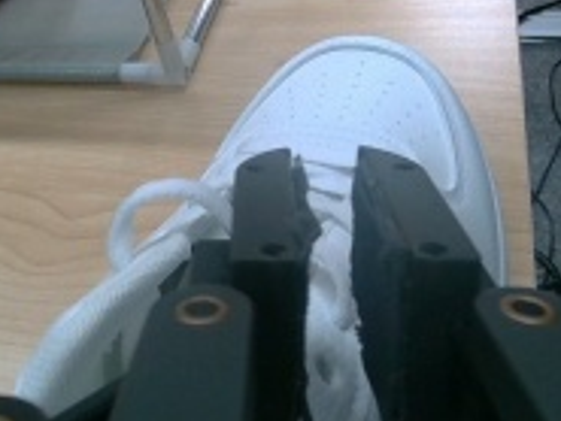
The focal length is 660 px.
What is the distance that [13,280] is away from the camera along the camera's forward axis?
0.268 metres

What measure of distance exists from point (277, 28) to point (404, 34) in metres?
0.068

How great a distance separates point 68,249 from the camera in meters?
0.274

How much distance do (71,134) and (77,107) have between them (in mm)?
19

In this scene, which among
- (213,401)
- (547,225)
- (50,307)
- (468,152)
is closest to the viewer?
(213,401)

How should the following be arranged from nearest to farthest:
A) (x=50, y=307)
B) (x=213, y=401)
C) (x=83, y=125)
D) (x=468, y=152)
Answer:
(x=213, y=401) → (x=468, y=152) → (x=50, y=307) → (x=83, y=125)

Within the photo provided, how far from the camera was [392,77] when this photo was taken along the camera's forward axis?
0.215 metres

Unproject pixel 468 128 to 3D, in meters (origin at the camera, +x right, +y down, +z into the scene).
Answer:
(0.058, -0.025, 0.203)

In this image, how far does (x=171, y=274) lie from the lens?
0.125 metres

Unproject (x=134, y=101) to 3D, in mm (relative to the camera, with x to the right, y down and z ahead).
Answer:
(-73, -55, 329)

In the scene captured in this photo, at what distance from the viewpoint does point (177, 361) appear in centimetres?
6.4

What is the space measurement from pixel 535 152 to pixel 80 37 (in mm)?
888

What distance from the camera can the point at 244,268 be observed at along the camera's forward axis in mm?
78

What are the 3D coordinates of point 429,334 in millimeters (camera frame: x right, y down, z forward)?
(17, 15, 79)

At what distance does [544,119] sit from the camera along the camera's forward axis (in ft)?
3.669

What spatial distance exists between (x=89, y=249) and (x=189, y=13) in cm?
16.5

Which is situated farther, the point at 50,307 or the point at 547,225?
the point at 547,225

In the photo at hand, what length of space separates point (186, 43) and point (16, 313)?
15.8 centimetres

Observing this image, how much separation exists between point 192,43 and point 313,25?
6.6 cm

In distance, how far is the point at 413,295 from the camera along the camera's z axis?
0.078 metres

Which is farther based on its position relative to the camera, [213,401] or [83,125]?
[83,125]

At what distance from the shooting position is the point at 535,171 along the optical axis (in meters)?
1.056

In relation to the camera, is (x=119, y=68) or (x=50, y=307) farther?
(x=119, y=68)
